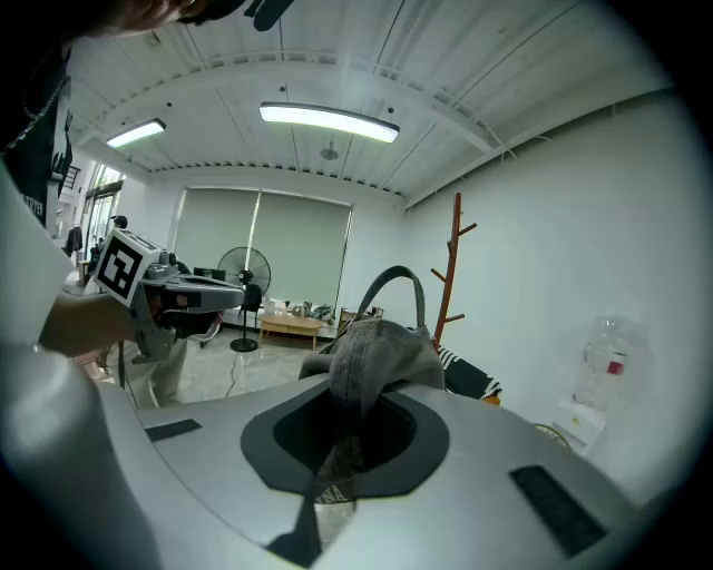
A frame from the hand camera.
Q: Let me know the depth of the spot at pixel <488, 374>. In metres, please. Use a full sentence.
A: The spot at pixel <488, 374> appears at a camera distance of 1.18 metres.
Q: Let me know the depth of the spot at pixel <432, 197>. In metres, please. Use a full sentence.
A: The spot at pixel <432, 197> appears at a camera distance of 2.42 metres.
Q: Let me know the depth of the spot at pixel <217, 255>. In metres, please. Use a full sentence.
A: The spot at pixel <217, 255> appears at a camera distance of 2.68 metres.
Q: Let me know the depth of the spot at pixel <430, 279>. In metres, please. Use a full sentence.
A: The spot at pixel <430, 279> appears at a camera distance of 2.31 metres.
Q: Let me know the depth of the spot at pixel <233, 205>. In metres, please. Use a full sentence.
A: The spot at pixel <233, 205> appears at a camera distance of 2.63 metres.
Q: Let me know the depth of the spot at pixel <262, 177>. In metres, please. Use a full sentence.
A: The spot at pixel <262, 177> appears at a camera distance of 2.56 metres.
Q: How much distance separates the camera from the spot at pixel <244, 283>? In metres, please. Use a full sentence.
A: The distance between the lens and the spot at pixel <244, 283> is 2.15 metres.
